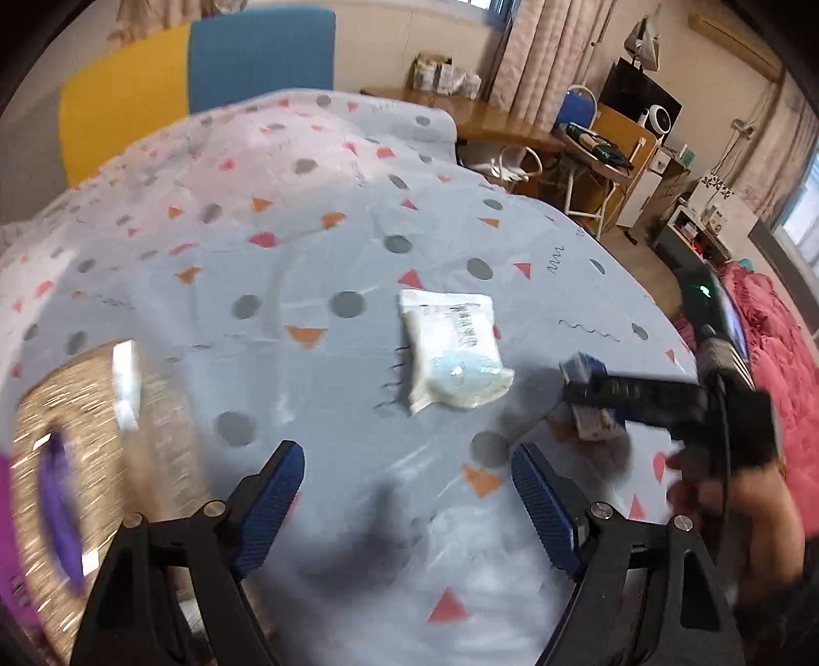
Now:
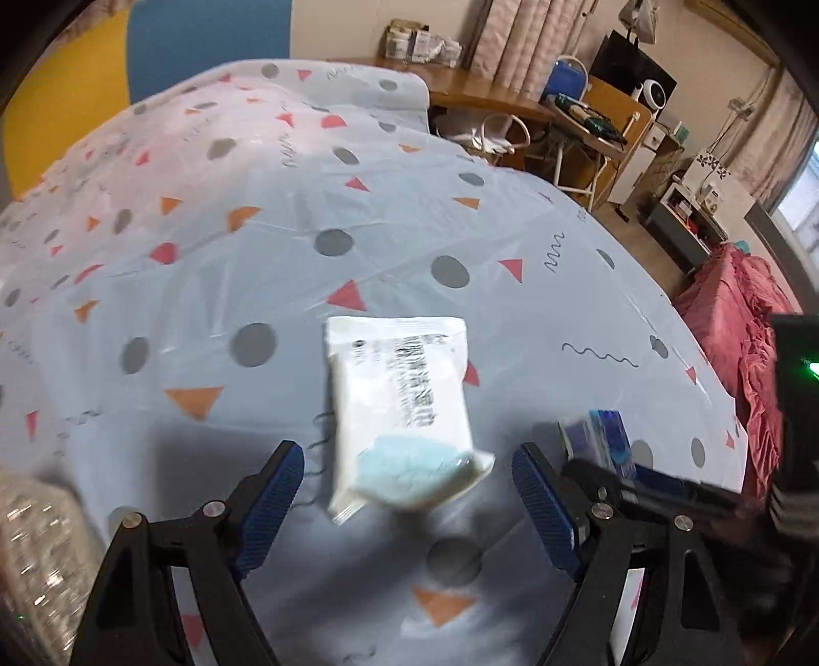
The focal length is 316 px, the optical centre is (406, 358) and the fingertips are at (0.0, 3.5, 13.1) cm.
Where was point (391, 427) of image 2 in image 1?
[451, 346]
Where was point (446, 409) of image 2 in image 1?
[484, 339]
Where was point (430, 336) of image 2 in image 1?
[470, 304]
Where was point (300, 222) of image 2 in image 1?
[375, 228]
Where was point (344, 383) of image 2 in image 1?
[418, 324]
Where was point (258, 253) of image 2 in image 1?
[346, 246]
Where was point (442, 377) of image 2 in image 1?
[480, 323]
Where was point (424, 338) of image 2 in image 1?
[466, 304]
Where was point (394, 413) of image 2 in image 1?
[452, 339]
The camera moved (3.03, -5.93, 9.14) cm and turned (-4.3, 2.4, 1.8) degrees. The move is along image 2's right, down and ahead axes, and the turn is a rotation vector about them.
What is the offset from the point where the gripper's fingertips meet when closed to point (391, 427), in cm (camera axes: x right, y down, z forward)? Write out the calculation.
In image 1: (451, 346)
Lens distortion: small
Corrected for the turn = (451, 346) rotated by (4.3, -2.4, -1.8) degrees = (437, 321)
Shift in y = 321 - 427 = -106 px
Pixels from centre = 321 - 358 = -37 px
Depth = (focal length * move down - pixels from centre * move ahead) / shift = (316 * (-5.93) - (-37) * 9.14) / (-106) = (-1873.88 - (-338.18)) / (-106) = -1535.7 / (-106) = 14.5 cm
Right of the camera = (x - centre x) * depth / focal length = (391 - 406) * 14.5 / 316 = -0.7 cm
Down from the camera = (y - centre y) * depth / focal length = (427 - 358) * 14.5 / 316 = 3.2 cm
From the fingertips = (right, down, depth) - fingertips = (-0.7, 3.2, 14.5) - (0.0, 3.5, 13.1) = (-0.7, -0.3, 1.4) cm
If I closed now, would that point be between the fingertips? maybe
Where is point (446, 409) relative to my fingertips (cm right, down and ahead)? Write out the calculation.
In image 1: (484, 339)
Lens distortion: small
Corrected for the turn = (484, 339) rotated by (4.3, -2.4, -1.8) degrees = (470, 313)
Shift in y = 313 - 409 = -96 px
Pixels from centre = 313 - 358 = -45 px
Depth = (focal length * move down - pixels from centre * move ahead) / shift = (316 * (-5.93) - (-45) * 9.14) / (-96) = (-1873.88 - (-411.3)) / (-96) = -1462.58 / (-96) = 15.2 cm
Right of the camera = (x - centre x) * depth / focal length = (446 - 406) * 15.2 / 316 = 1.9 cm
Down from the camera = (y - centre y) * depth / focal length = (409 - 358) * 15.2 / 316 = 2.5 cm
From the fingertips = (right, down, depth) - fingertips = (1.9, 2.5, 15.2) - (0.0, 3.5, 13.1) = (1.9, -1.0, 2.1) cm
If I closed now, would that point be between the fingertips? no
